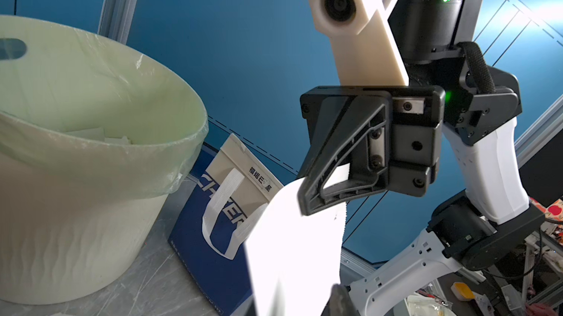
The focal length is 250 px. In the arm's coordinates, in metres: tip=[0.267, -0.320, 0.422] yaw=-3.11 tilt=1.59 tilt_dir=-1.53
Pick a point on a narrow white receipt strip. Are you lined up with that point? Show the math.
Narrow white receipt strip: pixel (293, 243)
Going straight down, the gripper lands at: (296, 306)
Offset right in the image ~ -0.003 m
Offset up in the image ~ 0.028 m
Image right, in the arm's axes = (cos(yaw), sin(yaw)) = (cos(-3.11), sin(-3.11)) = (-1.000, -0.032)
Image up, in the arm's axes = (-sin(yaw), cos(yaw)) = (0.032, -1.000)
Move = offset right * image right + offset up * image up = -0.003 * (-1.000, -0.032) + 0.028 * (0.032, -1.000) = (0.004, -0.028) m
Goal = tip + move = (0.267, -0.320) + (0.004, -0.028) = (0.271, -0.348) m
Distance to move = sqrt(0.004**2 + (-0.028)**2) = 0.028 m
Lined up (within 0.02 m)? 0.028 >= 0.02, so no
